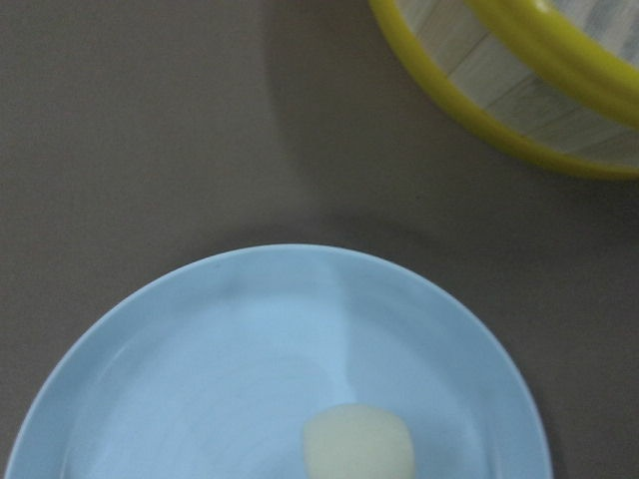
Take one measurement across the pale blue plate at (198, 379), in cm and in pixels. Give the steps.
Physical size ≈ 14.7 cm
Edge pixels: (61, 362), (511, 362)
Size in pixels = 511 - 61 = 450 px
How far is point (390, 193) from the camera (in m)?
0.18
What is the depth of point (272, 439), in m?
0.17
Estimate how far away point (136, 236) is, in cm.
17.2
